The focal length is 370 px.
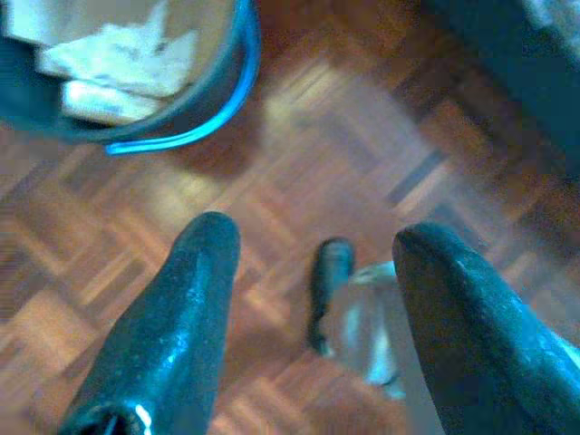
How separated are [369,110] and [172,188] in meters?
0.36

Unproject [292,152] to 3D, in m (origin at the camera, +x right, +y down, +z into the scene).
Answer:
(0.002, -0.112, 0.637)

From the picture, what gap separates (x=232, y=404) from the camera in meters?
0.65

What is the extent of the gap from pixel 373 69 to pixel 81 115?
1.528 ft

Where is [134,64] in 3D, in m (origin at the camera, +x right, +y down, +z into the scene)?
(-0.196, -0.192, 0.460)

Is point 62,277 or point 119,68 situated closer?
point 119,68

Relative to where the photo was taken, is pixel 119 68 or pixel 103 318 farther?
pixel 103 318

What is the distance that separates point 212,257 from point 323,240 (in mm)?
576

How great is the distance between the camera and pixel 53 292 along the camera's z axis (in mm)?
629

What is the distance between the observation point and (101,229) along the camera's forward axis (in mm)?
628

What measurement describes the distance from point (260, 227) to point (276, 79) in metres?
0.26

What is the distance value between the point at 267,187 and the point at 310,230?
0.347ft

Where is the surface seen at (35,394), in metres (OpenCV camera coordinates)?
(-0.439, 0.305, 0.634)

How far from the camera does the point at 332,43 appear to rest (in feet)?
2.08

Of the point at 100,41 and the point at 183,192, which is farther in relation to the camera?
the point at 183,192

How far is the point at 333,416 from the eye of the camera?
65.5 cm

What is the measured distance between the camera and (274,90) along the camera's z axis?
631 millimetres

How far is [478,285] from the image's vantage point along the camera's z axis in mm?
66

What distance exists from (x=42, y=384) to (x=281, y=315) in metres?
0.43

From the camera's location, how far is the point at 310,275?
64.6cm

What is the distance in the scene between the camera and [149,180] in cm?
62.7
